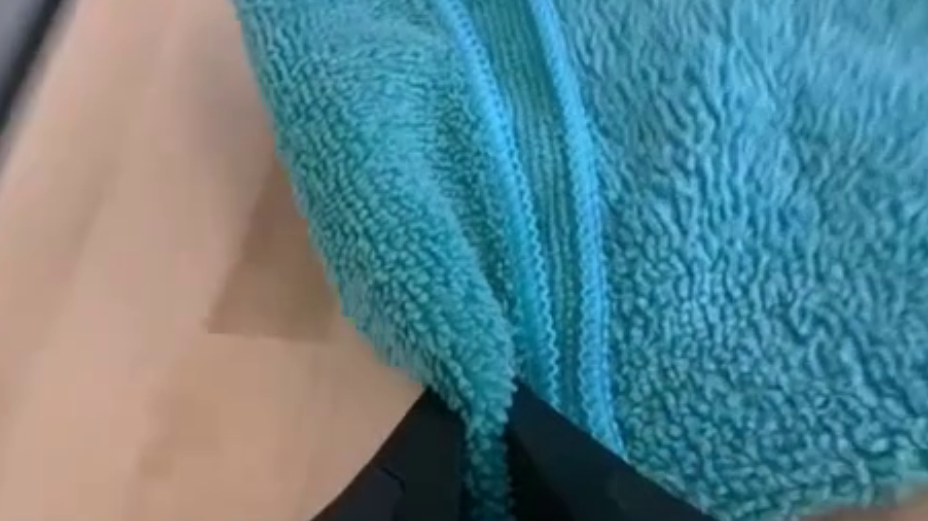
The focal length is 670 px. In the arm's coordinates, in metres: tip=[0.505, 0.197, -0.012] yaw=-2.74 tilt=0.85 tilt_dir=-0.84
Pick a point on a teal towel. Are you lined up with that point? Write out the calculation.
Teal towel: at (673, 141)
Going straight down, the gripper lands at: (474, 410)
Offset right in the image ~ 0.037 m
Offset up in the image ~ 0.047 m
Image right, in the arm's axes = (cos(yaw), sin(yaw)) = (cos(-2.74), sin(-2.74)) = (-0.920, -0.391)
Image up, in the arm's axes = (-sin(yaw), cos(yaw)) = (0.391, -0.920)
Move = offset right * image right + offset up * image up = 0.037 * (-0.920, -0.391) + 0.047 * (0.391, -0.920) = (-0.016, -0.058) m
New position = tip + move = (0.505, 0.197) + (-0.016, -0.058) = (0.489, 0.139) m
Length of the move = sqrt((-0.016)**2 + (-0.058)**2) = 0.060 m
Lined up (within 0.02 m)? 0.060 >= 0.02, so no
